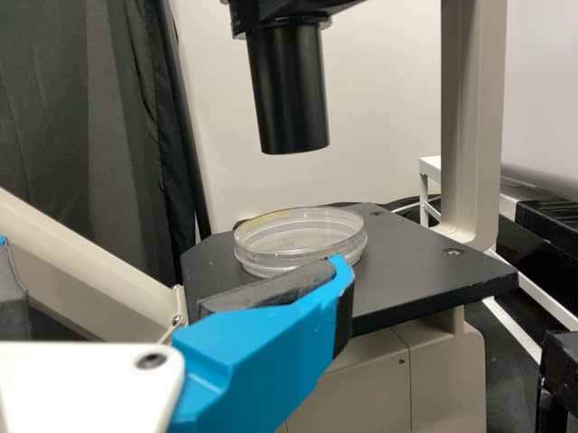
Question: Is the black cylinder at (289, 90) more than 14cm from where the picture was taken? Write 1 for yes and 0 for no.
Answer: 1

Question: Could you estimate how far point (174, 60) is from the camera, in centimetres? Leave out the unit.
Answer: 89.5

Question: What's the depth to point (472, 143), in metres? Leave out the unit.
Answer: 0.309

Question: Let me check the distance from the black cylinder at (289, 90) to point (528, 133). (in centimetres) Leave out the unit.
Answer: 28.2

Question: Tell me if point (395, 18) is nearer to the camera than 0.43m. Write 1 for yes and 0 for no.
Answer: 0

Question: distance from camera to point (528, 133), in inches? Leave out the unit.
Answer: 15.5

